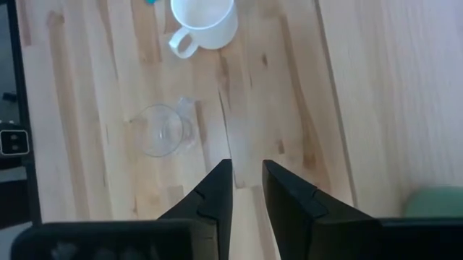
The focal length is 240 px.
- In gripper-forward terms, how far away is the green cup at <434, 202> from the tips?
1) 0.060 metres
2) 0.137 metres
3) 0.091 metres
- 1) 0.060 metres
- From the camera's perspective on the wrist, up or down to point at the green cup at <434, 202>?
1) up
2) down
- 2) down
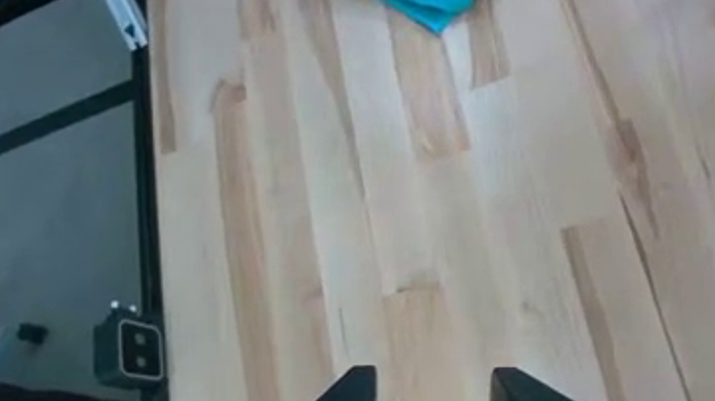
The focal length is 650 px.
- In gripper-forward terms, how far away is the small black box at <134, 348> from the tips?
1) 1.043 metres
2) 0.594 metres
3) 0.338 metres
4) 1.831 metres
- 3) 0.338 metres
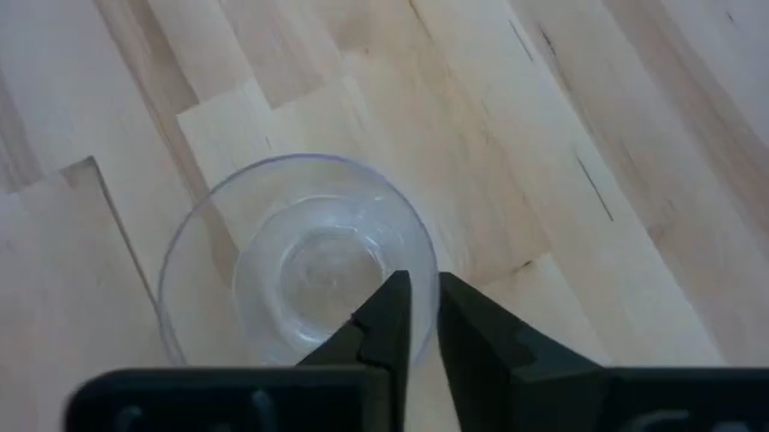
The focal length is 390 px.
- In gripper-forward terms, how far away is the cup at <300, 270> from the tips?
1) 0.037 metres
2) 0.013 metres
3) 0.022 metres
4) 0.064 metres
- 4) 0.064 metres
